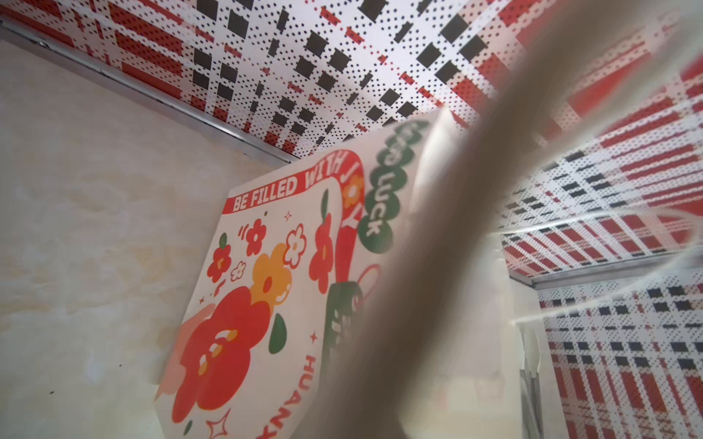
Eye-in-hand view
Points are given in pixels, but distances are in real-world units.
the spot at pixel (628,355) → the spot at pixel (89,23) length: 1141mm
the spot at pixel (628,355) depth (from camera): 592mm
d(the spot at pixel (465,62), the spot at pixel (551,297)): 784mm
